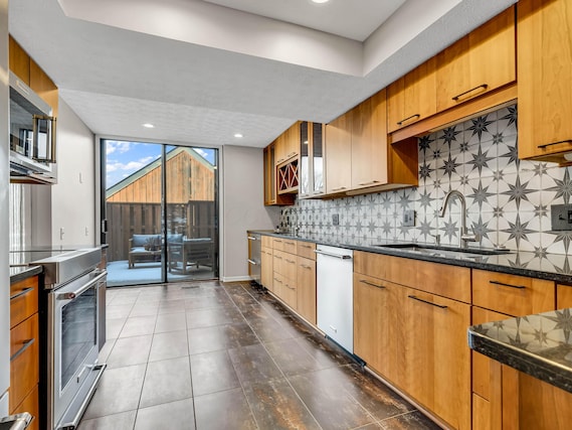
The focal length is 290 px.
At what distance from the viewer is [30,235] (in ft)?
8.83

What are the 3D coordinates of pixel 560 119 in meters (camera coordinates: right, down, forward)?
(1.18, -0.41, 1.25)

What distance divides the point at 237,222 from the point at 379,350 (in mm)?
3767

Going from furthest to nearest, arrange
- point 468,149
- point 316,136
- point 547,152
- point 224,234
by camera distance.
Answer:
1. point 224,234
2. point 316,136
3. point 468,149
4. point 547,152

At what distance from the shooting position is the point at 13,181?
7.25 ft

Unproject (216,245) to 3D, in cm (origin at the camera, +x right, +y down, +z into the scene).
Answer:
(-127, 55, 542)

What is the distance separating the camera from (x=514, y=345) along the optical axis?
447mm

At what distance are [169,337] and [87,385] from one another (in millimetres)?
968

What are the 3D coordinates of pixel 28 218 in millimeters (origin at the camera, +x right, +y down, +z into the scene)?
(-2315, 27, 2676)

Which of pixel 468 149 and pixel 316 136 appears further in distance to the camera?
pixel 316 136

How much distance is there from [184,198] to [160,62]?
11.5 ft

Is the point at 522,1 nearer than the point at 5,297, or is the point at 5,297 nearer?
the point at 5,297

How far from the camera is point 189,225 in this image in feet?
17.3

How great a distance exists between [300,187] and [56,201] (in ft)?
8.86

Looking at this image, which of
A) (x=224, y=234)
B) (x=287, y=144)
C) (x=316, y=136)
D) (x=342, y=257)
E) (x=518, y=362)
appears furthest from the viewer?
(x=224, y=234)

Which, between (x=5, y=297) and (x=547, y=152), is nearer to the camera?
(x=5, y=297)

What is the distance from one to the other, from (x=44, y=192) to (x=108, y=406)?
2154 millimetres

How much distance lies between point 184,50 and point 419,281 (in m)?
1.95

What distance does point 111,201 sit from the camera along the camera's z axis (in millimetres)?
4861

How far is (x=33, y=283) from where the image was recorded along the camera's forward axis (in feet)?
4.36

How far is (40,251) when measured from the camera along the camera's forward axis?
6.57ft

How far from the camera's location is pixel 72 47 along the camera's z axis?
177 centimetres

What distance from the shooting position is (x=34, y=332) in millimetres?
1329
